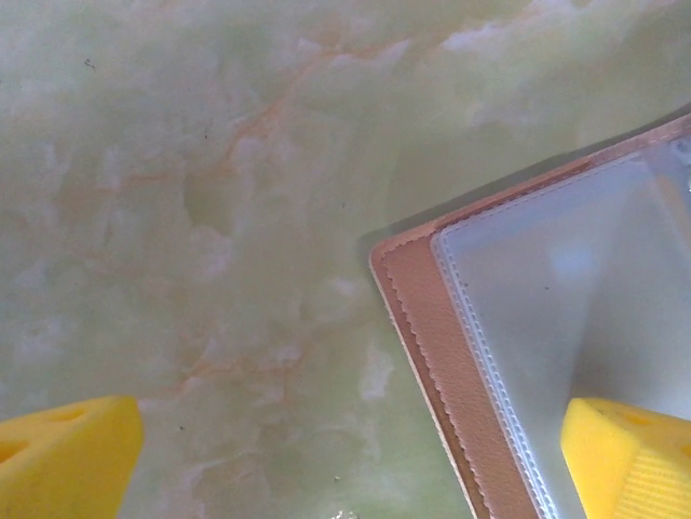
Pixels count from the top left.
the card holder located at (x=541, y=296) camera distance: 10.3 cm
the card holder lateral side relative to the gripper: right
